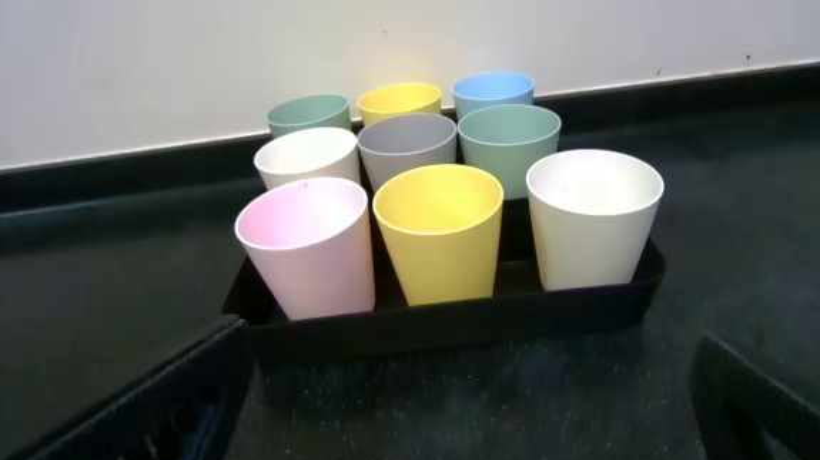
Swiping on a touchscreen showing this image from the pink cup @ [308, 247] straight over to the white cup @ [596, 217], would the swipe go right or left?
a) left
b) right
b) right

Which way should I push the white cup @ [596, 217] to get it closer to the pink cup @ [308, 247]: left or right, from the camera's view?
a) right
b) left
b) left

